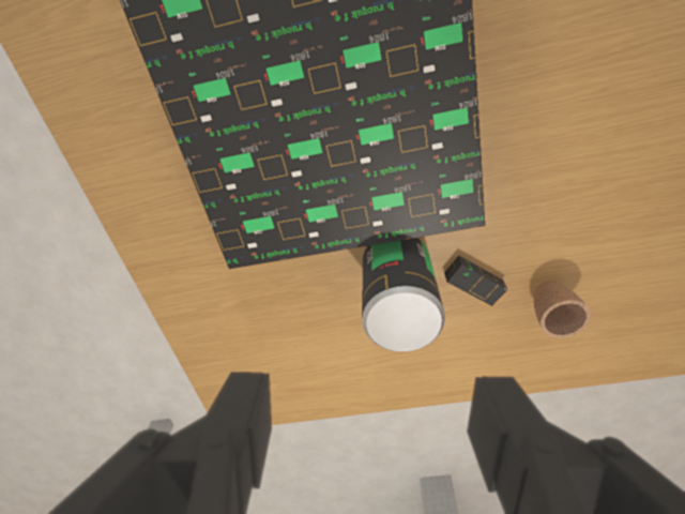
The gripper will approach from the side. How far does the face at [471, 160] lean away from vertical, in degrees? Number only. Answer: 90
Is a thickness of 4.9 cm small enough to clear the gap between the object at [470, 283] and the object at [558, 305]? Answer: No
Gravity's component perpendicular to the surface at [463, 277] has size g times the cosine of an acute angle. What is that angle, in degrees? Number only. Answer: 0
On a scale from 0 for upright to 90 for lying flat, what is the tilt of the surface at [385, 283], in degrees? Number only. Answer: 0
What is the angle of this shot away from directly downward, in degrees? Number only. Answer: 31
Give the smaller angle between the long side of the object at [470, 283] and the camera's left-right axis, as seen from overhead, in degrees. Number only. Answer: 30
